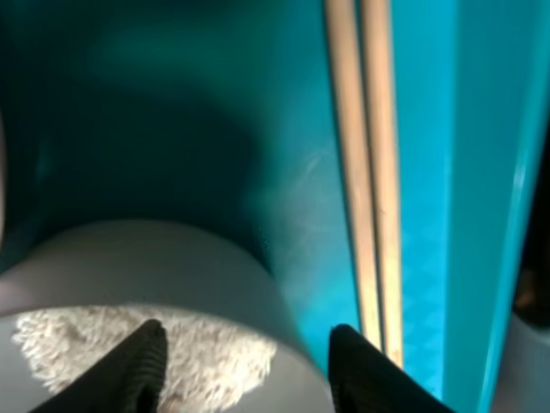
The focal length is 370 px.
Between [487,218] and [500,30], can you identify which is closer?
[500,30]

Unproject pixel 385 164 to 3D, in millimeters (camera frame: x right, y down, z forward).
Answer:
(33, -12, 113)

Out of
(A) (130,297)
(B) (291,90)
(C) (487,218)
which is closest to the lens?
(A) (130,297)

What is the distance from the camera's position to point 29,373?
12.5 centimetres

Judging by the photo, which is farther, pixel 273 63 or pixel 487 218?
pixel 487 218

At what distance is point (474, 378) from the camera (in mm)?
179

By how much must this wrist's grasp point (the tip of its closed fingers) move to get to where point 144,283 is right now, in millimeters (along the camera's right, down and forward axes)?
(-21, -17, -15)

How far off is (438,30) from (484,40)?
0.011m

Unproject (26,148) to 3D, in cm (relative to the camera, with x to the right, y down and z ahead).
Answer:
(-6.9, -1.6, 9.8)

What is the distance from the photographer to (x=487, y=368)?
0.561 ft

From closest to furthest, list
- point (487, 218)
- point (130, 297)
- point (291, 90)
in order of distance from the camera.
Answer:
1. point (130, 297)
2. point (291, 90)
3. point (487, 218)

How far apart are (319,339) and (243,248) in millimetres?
62

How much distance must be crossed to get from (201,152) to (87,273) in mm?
45

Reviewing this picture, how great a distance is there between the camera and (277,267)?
0.135 m

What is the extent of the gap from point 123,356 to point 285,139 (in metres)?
0.069

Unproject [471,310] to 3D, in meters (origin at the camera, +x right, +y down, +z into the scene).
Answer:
(0.078, 0.041, 0.152)

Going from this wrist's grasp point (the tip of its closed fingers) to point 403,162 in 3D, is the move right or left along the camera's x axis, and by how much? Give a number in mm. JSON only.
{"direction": "right", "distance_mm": 47}

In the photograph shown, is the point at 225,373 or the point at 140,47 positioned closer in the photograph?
the point at 140,47

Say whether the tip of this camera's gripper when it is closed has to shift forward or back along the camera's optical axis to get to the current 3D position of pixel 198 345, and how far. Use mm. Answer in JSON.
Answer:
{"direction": "forward", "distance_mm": 37}

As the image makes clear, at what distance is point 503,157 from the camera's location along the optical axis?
108mm

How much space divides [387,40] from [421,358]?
0.148 m

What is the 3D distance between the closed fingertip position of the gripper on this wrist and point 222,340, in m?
0.040

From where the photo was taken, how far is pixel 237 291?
0.091 metres

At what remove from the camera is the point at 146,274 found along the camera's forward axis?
82 millimetres

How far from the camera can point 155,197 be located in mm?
112

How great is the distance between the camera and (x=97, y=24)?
8.4 cm

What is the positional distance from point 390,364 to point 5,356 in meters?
0.121
